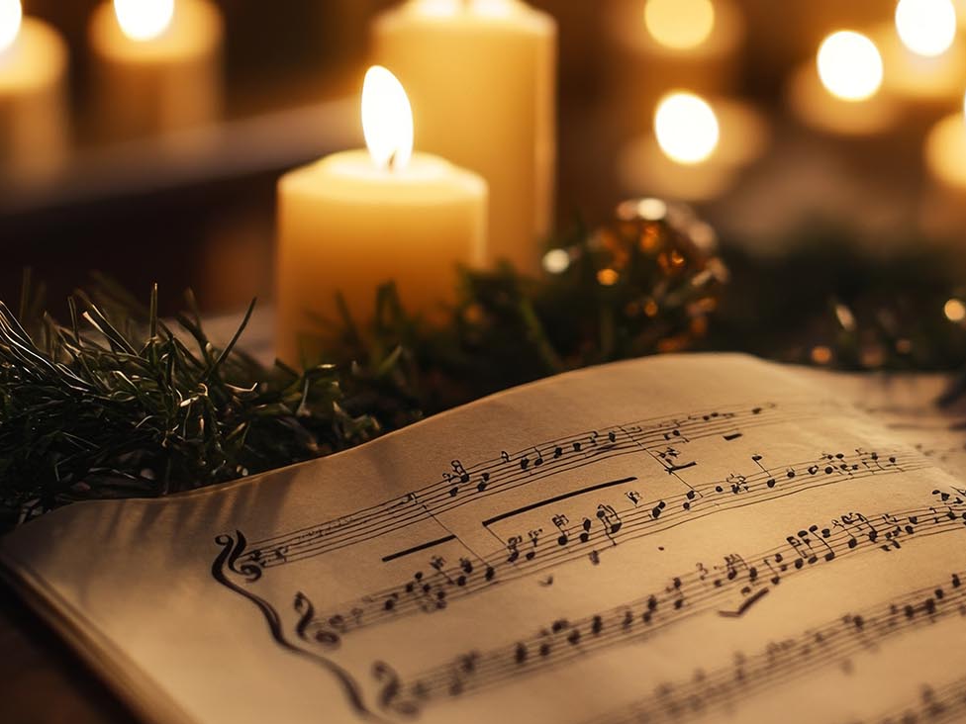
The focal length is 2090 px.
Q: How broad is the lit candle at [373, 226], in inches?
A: 3.0 inches
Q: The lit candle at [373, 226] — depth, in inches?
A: 25.4 inches
